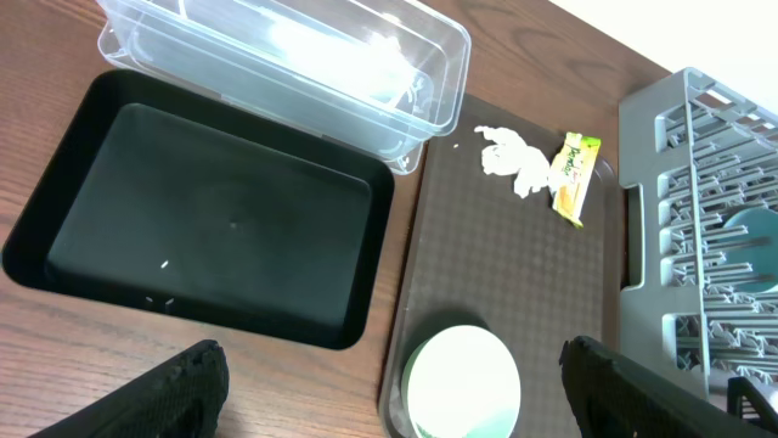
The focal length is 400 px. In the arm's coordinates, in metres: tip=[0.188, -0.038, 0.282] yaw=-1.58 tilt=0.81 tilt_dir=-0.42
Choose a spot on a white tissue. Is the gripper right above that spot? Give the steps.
White tissue: pixel (508, 157)
Spot straight below the gripper: (264, 335)
Gap right in the picture: about 0.272 m
Gap up in the picture: about 0.217 m
Picture right, in the arm's axes = (cos(yaw), sin(yaw)) = (cos(-1.58), sin(-1.58)) = (-0.009, -1.000)
Picture up, in the arm's axes = (-sin(yaw), cos(yaw)) = (1.000, -0.009)
Move = gap right * picture right + gap up * picture up = 0.272 * (-0.009, -1.000) + 0.217 * (1.000, -0.009) = (0.215, -0.274) m
Goal = tip + move = (0.188, -0.038) + (0.215, -0.274) = (0.403, -0.312) m
Length of the move = sqrt(0.215^2 + (-0.274)^2) = 0.348 m
Lined up (within 0.02 m)? 0.348 >= 0.02, so no
